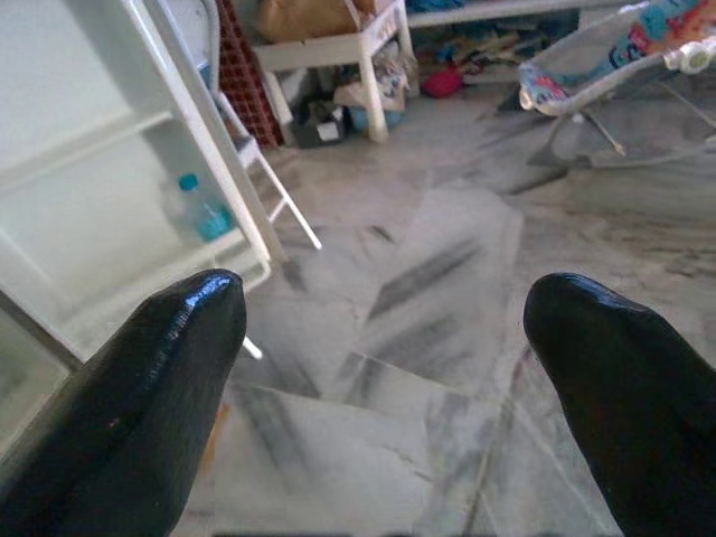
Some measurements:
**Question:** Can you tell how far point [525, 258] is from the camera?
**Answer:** 1.117 m

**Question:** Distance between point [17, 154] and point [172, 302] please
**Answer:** 0.704 m

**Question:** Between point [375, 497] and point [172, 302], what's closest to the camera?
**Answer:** point [172, 302]

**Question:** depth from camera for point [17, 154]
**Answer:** 0.612 m

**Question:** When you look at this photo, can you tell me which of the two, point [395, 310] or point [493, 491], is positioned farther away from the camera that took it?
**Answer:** point [395, 310]

